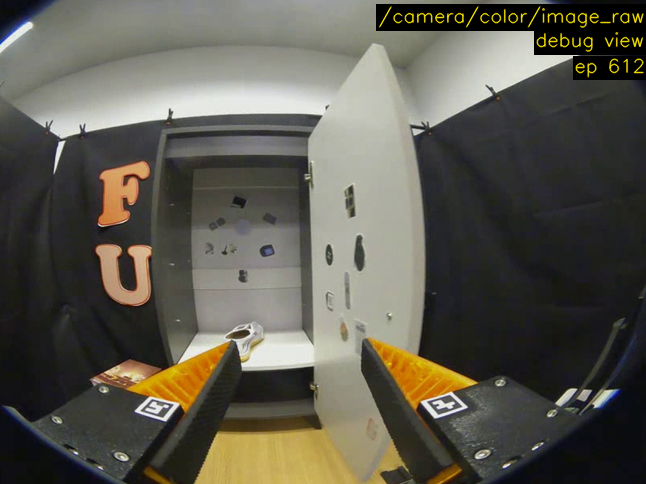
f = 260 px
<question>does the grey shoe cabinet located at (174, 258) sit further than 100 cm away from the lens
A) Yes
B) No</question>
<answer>B</answer>
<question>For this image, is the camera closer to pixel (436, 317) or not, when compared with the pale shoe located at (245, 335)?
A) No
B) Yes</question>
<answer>A</answer>
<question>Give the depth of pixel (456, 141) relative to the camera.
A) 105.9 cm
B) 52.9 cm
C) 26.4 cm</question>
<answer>A</answer>
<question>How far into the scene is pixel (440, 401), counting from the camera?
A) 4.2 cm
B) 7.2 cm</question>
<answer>B</answer>
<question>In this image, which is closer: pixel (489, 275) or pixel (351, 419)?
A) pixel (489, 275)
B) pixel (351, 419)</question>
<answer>B</answer>
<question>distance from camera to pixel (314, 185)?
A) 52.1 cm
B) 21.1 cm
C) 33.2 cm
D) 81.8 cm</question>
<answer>A</answer>
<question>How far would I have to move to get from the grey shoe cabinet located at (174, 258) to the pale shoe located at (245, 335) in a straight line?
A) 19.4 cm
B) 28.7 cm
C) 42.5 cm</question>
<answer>B</answer>
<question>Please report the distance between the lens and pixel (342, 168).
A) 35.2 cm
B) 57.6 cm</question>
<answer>A</answer>
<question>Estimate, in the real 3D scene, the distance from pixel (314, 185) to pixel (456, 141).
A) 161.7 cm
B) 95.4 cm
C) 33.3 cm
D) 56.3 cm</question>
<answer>B</answer>
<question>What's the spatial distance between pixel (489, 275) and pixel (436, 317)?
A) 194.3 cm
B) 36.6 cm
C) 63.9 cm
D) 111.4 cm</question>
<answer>B</answer>
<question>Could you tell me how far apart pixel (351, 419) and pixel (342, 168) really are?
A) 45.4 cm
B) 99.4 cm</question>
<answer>A</answer>
